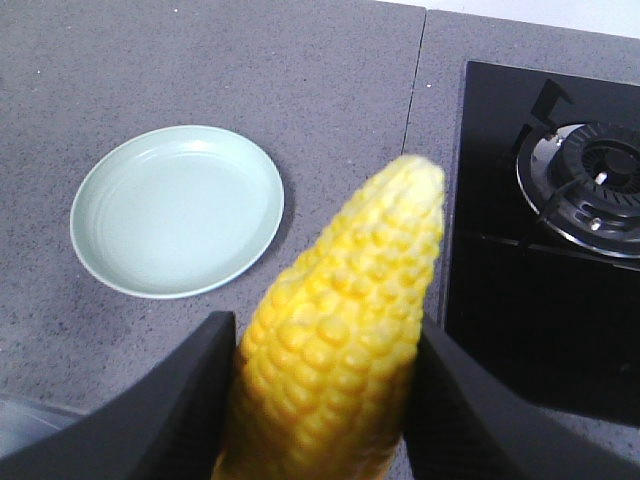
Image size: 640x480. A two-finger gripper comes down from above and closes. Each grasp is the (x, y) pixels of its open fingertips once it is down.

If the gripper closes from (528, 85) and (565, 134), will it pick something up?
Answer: Yes

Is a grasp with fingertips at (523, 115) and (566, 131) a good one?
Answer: No

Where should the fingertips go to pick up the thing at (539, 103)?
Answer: [[519, 97], [582, 118]]

